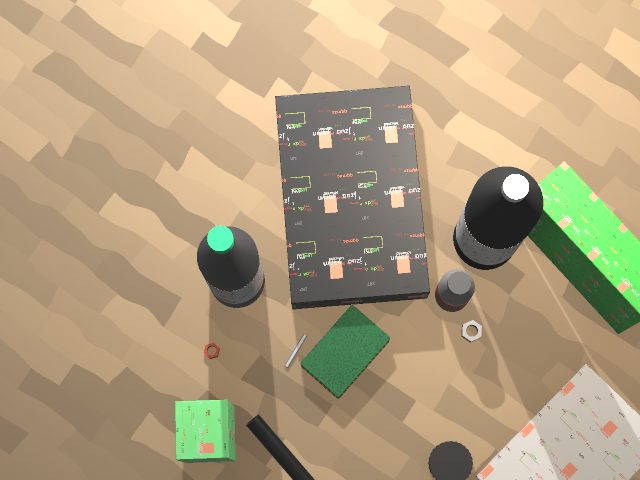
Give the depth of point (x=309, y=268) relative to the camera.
1.80 m
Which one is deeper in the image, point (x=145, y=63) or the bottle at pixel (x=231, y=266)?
point (x=145, y=63)
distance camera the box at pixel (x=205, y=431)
1.68 m
